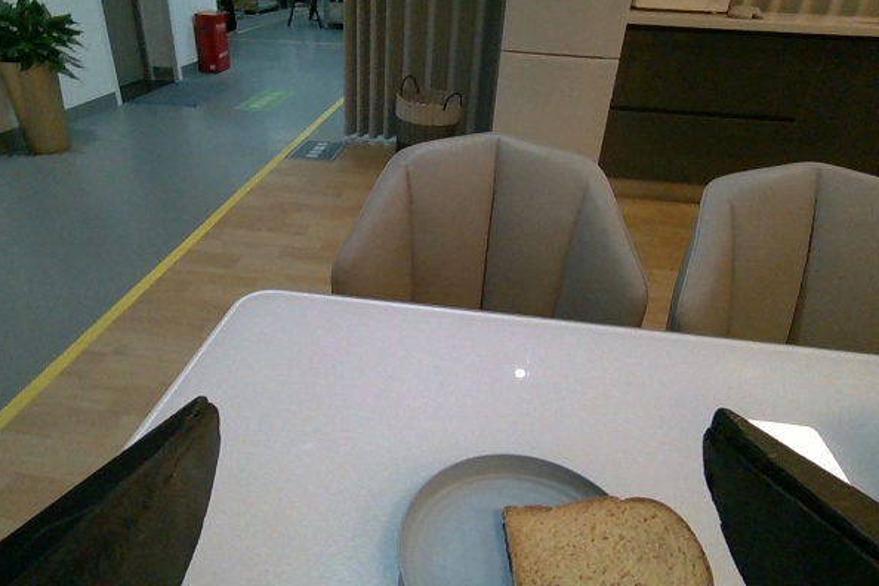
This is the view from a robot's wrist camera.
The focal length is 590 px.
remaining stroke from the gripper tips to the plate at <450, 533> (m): 0.251
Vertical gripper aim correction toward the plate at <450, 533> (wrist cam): down
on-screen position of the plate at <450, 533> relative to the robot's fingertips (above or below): below
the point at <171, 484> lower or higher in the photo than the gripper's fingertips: lower
